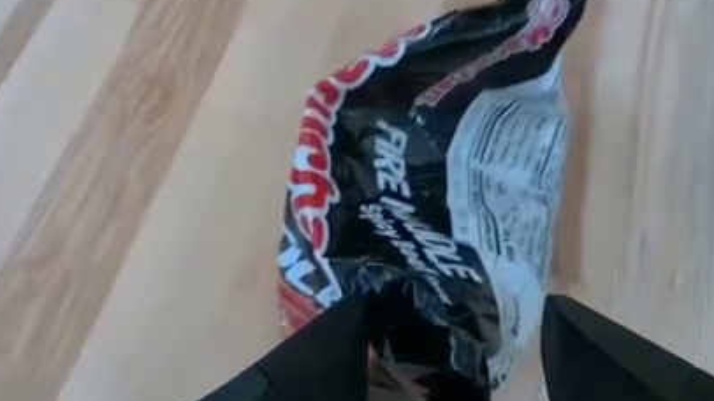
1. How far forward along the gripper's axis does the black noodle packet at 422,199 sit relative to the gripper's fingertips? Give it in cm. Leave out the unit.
3.5
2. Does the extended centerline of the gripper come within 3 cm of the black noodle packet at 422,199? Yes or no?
yes
